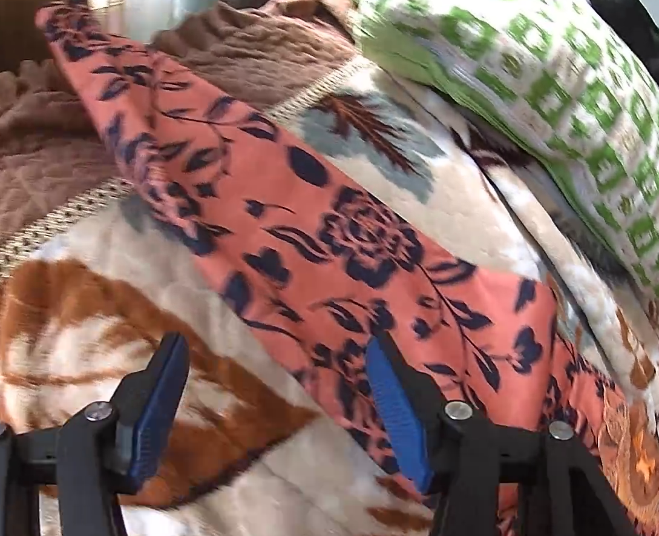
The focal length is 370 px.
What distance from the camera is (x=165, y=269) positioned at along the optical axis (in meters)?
0.167

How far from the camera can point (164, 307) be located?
0.157 m

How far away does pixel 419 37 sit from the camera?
0.916ft

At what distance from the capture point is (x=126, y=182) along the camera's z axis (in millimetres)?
177

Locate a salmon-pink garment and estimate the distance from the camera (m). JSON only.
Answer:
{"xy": [337, 246], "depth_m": 0.216}

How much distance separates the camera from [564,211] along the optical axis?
0.351m

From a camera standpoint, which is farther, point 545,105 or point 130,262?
point 545,105

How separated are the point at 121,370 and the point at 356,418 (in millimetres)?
103

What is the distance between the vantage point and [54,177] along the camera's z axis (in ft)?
0.519

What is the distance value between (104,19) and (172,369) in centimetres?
66.3

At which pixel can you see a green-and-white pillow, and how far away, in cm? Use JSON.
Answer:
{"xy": [549, 92], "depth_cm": 26.6}

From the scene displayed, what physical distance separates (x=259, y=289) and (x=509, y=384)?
15.9 centimetres

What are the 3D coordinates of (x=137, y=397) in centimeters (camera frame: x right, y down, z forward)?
(-4.3, 3.1, 7.4)

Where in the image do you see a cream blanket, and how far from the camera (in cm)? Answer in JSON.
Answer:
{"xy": [131, 286], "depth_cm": 15.3}

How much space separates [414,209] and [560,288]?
17.2 cm

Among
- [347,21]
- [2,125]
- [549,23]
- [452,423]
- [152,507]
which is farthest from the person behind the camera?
[347,21]

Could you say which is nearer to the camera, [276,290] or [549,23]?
[276,290]

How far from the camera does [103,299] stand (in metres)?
0.143

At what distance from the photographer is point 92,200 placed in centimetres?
16.3

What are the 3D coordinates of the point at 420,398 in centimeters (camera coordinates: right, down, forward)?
(2.3, 3.1, 8.4)
